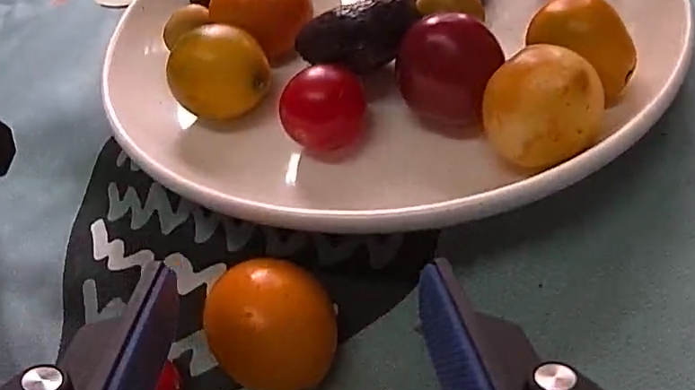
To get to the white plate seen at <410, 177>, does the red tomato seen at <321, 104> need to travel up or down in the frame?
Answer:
down
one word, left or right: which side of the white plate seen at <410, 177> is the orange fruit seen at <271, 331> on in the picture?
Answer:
left
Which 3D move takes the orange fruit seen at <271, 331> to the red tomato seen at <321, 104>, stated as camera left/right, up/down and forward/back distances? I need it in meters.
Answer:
0.014m right, 0.059m up, 0.052m forward
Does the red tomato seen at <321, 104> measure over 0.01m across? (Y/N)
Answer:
Y
